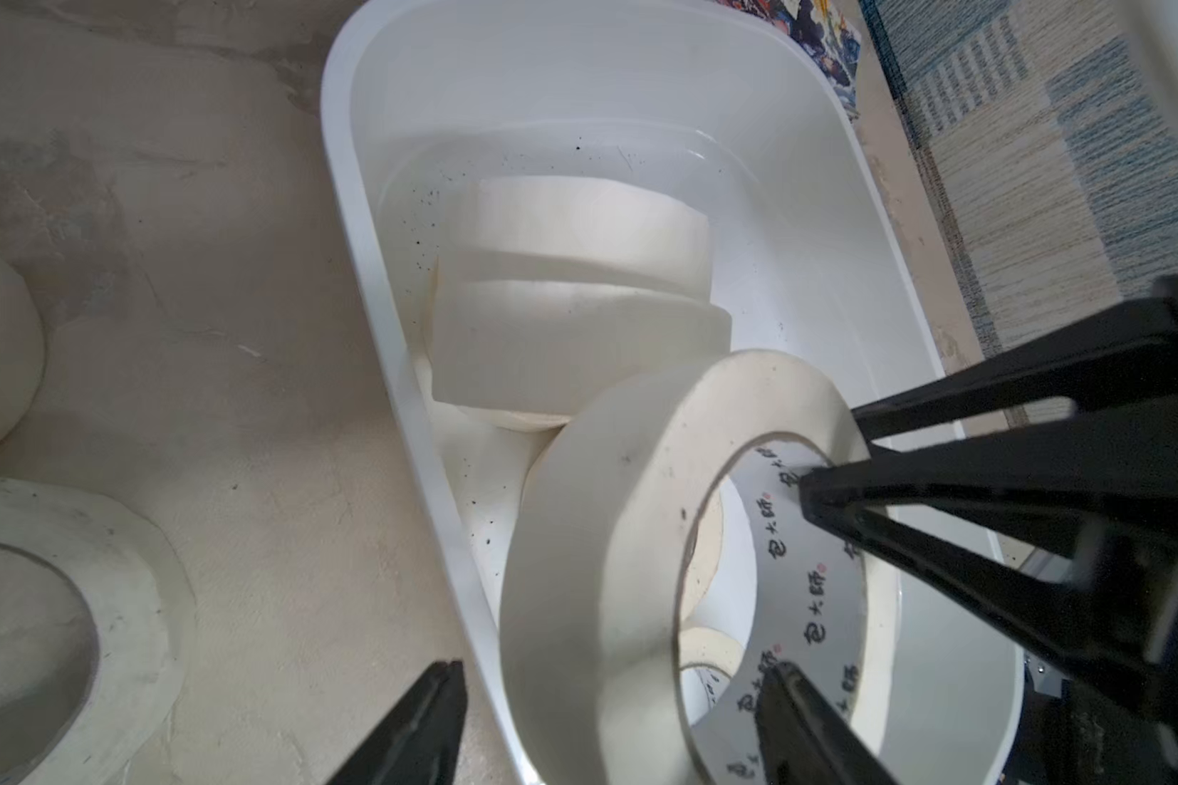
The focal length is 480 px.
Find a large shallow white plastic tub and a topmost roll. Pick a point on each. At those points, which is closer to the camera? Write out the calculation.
Large shallow white plastic tub: at (669, 96), depth ≈ 30.8 cm
Topmost roll: at (532, 226), depth ≈ 16.0 cm
Compare the depths: 16.0 < 30.8
Closer to the camera: topmost roll
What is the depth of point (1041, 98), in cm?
49.2
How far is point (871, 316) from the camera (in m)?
0.35
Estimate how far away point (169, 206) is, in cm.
21.9
